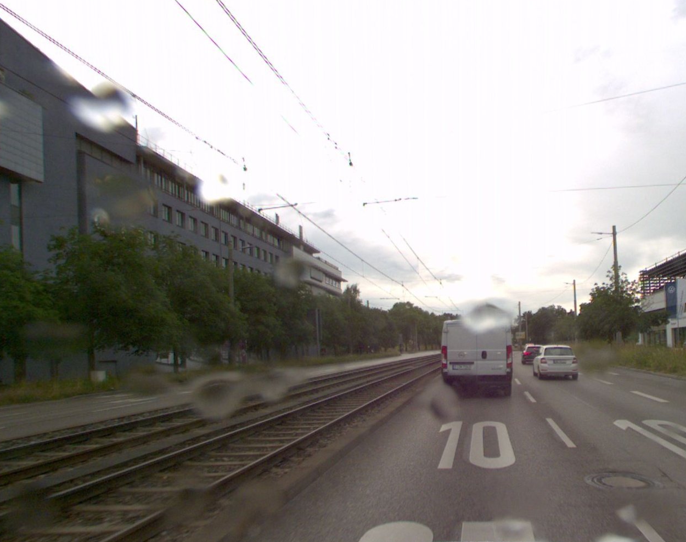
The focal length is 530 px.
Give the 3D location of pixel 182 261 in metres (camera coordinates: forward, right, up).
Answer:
(42.17, -10.80, 0.43)

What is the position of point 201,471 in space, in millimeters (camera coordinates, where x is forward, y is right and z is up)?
(7312, -1775, -2605)

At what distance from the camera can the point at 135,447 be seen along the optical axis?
30.2ft

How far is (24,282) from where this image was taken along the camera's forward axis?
27.7 m

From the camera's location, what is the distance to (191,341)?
41514 millimetres

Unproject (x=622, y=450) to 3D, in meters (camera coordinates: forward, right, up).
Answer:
(6.56, 3.88, -2.44)

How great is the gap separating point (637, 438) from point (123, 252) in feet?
103

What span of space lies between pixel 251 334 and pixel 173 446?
41.0 meters

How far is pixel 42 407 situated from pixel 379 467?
19.2 m

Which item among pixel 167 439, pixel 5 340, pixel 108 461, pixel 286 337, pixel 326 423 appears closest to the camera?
pixel 108 461

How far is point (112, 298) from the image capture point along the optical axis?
33202 millimetres

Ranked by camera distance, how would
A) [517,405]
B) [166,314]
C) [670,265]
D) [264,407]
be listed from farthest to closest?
[670,265] > [166,314] > [264,407] > [517,405]

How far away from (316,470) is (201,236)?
67.7m

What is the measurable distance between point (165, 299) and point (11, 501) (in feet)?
120

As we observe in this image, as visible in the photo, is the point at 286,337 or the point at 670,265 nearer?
the point at 286,337

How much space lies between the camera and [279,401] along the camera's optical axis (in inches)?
624

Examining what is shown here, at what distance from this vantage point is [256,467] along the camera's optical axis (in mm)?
6770

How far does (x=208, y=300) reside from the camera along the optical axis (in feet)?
139

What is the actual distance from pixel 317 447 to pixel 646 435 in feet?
17.0

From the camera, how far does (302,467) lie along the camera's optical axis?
6.17 meters

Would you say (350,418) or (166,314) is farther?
(166,314)

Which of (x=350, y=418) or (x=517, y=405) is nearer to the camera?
(x=350, y=418)

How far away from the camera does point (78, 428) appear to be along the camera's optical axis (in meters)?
12.0
